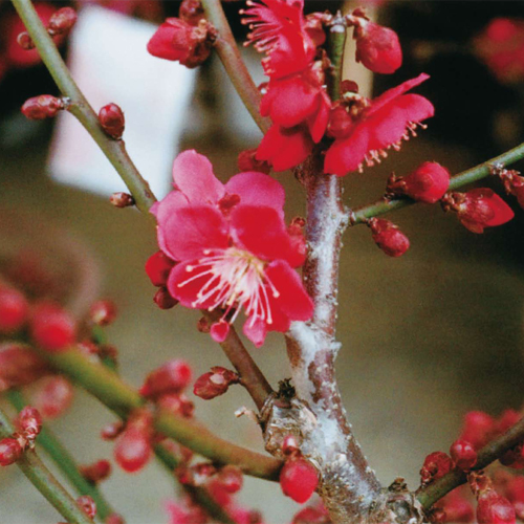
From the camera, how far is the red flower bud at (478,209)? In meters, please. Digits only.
0.149

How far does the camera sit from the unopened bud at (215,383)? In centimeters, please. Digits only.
13.8

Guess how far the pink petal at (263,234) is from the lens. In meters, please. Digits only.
0.130

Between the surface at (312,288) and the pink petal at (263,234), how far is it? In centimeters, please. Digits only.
1.8

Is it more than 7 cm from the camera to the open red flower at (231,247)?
yes

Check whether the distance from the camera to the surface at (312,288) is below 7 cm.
no

